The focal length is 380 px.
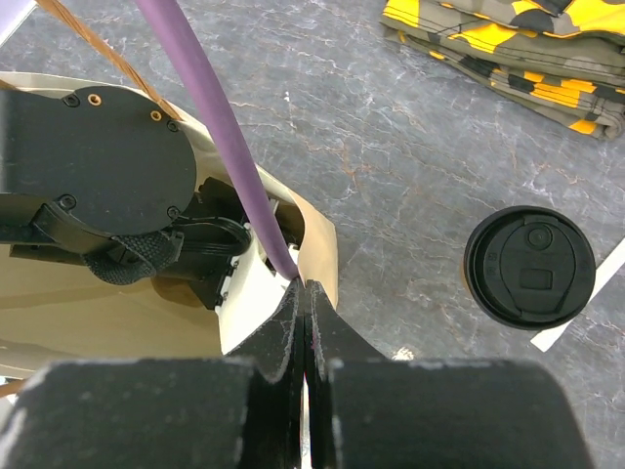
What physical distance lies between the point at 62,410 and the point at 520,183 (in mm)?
413

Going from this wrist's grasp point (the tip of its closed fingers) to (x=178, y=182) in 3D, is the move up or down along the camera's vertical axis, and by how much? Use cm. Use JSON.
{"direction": "up", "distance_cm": 4.2}

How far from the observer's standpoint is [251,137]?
428mm

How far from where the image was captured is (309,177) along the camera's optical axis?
1.344 feet

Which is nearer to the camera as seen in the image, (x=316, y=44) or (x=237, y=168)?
(x=237, y=168)

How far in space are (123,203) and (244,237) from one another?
0.274 feet

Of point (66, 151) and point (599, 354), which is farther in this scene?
point (599, 354)

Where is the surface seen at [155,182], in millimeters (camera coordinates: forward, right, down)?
(146, -59, -20)

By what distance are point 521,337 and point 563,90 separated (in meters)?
0.235

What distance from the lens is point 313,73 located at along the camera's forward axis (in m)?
0.424

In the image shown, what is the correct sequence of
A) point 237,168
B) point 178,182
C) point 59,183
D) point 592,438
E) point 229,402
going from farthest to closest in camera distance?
point 592,438
point 178,182
point 59,183
point 237,168
point 229,402

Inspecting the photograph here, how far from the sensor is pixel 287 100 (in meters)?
0.426

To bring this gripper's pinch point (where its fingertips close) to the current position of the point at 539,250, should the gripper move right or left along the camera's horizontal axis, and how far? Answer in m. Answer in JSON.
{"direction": "right", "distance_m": 0.160}

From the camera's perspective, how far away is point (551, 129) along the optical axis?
14.66 inches

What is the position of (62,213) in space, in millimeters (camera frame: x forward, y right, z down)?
(125, -82, -7)

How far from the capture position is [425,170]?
0.389 m

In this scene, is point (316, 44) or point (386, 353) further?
point (316, 44)

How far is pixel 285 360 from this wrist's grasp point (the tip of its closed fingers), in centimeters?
7.4

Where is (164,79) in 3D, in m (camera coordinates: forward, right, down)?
(0.458, -0.176, -0.188)

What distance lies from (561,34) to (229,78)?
33.6 cm

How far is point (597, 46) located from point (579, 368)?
28.9 cm

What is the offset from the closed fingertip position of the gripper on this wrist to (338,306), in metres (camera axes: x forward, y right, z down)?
(0.237, 0.030, 0.051)

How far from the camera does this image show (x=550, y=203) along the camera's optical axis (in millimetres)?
364

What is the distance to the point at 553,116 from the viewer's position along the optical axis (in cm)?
36.7

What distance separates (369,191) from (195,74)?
13.14 inches

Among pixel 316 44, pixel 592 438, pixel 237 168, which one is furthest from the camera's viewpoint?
pixel 316 44

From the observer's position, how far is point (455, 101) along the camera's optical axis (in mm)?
393
